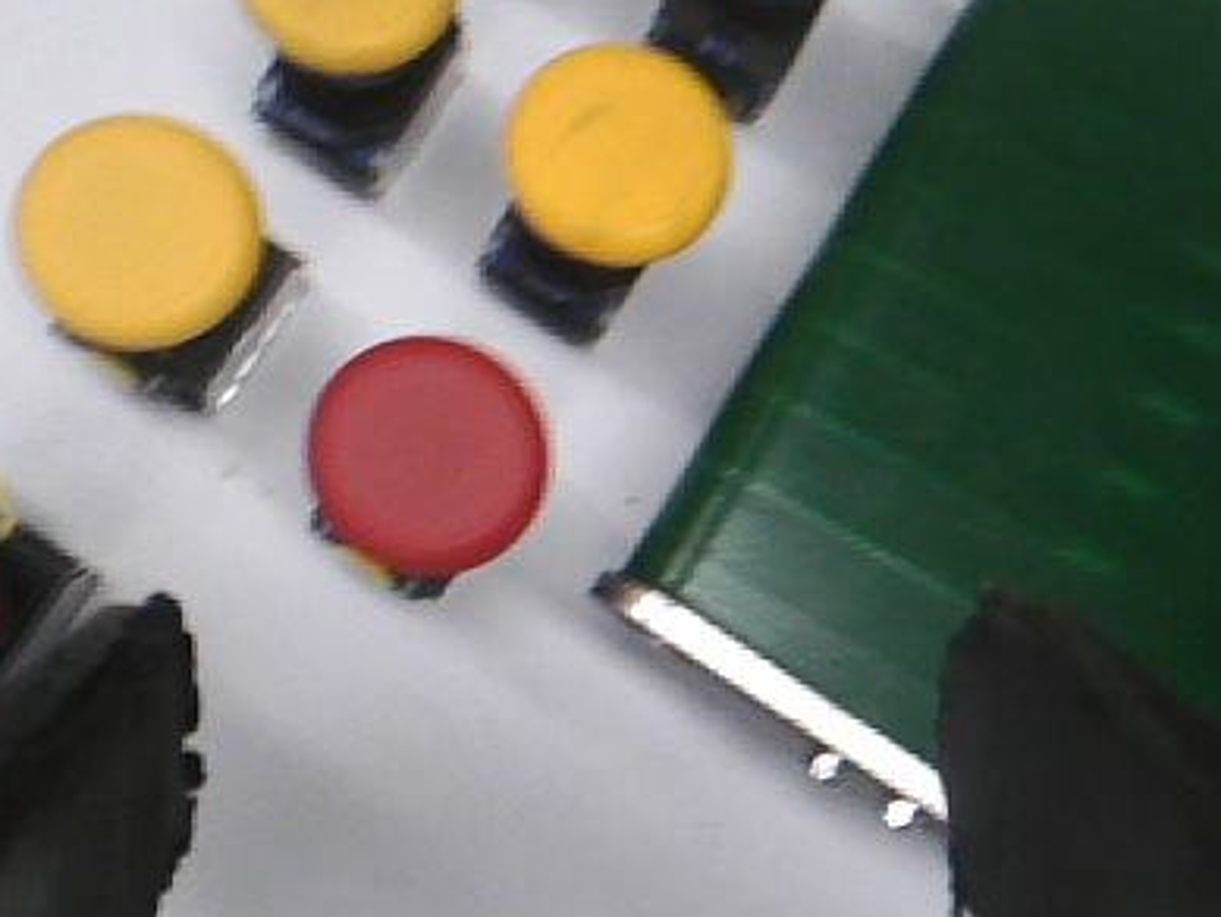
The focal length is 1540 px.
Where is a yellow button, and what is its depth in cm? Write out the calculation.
Position in the image: (619, 152)
Opposite edges: (506, 155), (729, 155)
Size in the image = 729 - 506 = 223 px
Physical size ≈ 3.7 cm
Distance from the camera = focal length * physical size / size in the image = 1540 * 3.7 / 223 = 25.6 cm
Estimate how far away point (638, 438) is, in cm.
32.1
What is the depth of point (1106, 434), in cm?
25.7
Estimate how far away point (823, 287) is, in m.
0.260
